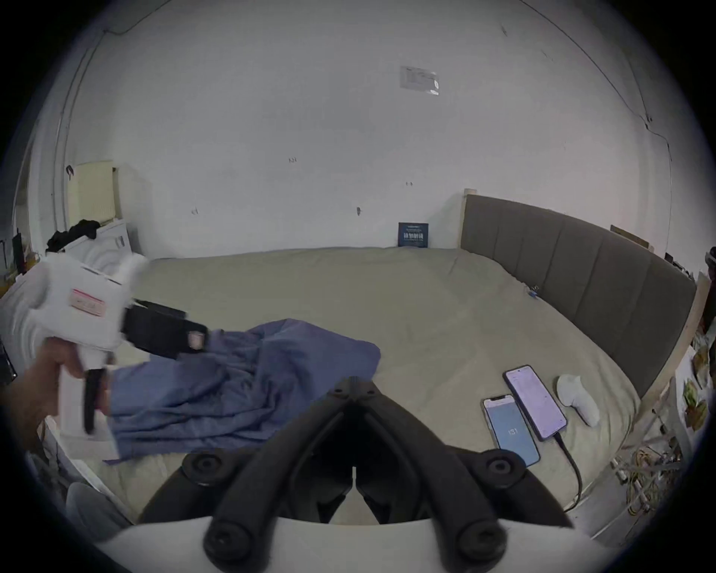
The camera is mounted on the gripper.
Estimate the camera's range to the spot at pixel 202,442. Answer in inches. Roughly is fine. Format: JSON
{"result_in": 8}
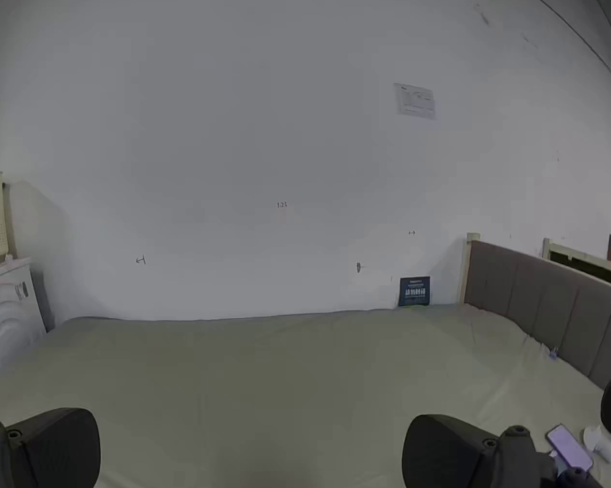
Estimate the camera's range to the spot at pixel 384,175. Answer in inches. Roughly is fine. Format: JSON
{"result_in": 48}
